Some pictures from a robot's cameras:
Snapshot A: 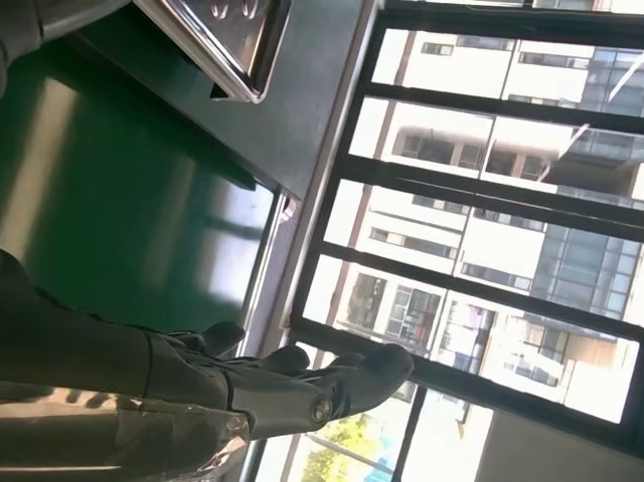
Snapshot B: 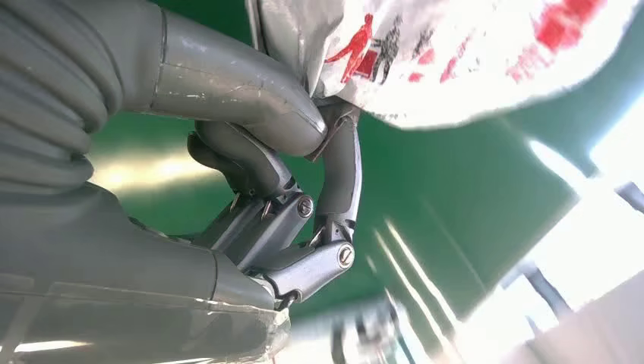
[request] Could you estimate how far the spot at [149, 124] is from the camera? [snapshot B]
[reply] 1.0 ft
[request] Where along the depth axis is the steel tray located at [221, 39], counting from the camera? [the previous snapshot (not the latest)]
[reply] 1.2 ft
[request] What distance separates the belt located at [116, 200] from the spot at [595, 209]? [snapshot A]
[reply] 10.6 ft
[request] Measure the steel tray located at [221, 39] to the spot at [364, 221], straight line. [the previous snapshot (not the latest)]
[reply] 9.5 ft
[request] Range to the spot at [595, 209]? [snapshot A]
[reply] 9.8 ft
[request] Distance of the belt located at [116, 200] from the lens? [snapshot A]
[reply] 1.5 ft
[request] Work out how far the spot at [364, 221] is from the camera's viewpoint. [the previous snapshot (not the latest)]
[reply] 10.6 ft
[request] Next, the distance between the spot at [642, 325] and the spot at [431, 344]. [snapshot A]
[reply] 4.2 ft
